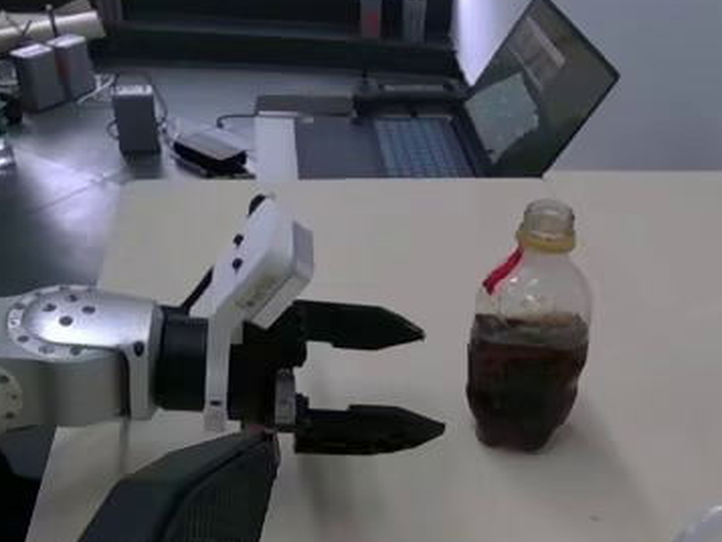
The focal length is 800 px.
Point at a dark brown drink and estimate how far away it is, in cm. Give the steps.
Position in the image: (522, 360)
Edges: (468, 382), (577, 382)
Size in the image = 577 − 468 = 109 px
True size ≈ 6.2 cm
Distance = focal length × true size ÷ size in the image = 800 × 6.2 ÷ 109 = 45.5 cm
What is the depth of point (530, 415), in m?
0.463
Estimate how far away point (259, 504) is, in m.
0.097
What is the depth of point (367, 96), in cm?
111.0
